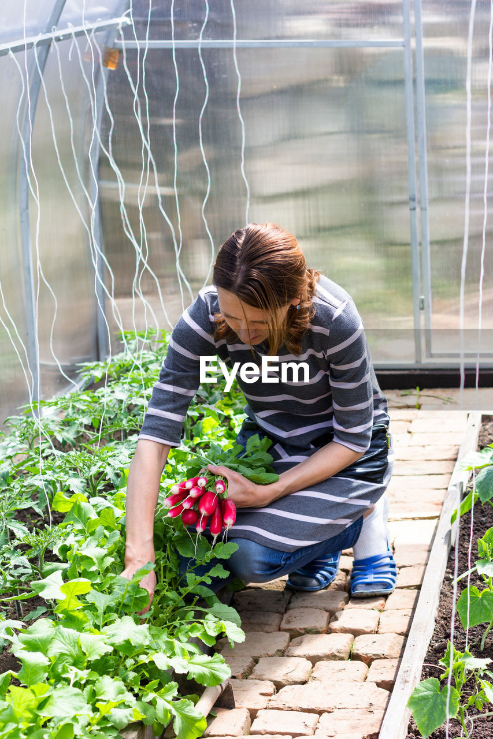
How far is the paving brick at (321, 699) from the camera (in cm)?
349.8
